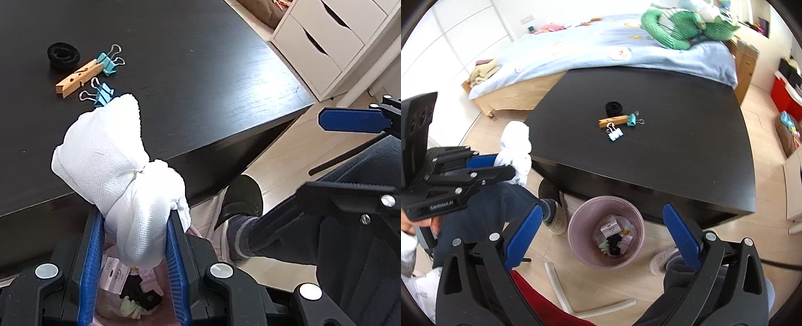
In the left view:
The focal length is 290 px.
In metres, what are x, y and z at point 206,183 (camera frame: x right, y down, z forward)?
(0.013, 0.040, 0.593)

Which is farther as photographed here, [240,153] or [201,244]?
[240,153]

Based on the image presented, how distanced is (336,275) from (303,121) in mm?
803

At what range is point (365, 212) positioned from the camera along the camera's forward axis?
122 mm

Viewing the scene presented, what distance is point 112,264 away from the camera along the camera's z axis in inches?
20.18

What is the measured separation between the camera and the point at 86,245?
0.088 meters

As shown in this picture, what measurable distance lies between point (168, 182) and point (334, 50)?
1.105 m

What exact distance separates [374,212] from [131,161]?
111 mm

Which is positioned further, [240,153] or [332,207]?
[240,153]

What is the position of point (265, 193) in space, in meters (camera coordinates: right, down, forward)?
(0.185, 0.085, 0.810)

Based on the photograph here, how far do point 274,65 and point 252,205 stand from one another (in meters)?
0.355

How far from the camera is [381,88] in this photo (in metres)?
1.343

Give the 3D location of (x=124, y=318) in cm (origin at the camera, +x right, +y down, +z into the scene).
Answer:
(-12.8, 30.0, 49.2)

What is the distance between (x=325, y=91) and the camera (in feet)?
3.593

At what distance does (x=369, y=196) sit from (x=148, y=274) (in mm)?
520

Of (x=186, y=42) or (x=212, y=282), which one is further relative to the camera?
(x=186, y=42)

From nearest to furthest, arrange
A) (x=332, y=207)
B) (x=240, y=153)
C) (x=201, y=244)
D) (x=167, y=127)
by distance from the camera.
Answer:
(x=201, y=244)
(x=332, y=207)
(x=167, y=127)
(x=240, y=153)

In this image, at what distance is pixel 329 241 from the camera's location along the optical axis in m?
0.320

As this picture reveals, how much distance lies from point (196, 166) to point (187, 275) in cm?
36.6

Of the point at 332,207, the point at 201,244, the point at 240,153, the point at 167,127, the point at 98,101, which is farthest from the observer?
the point at 240,153

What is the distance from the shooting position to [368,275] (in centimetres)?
25.0

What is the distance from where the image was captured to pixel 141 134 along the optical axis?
0.286 metres

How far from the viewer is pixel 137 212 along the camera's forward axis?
0.340 ft
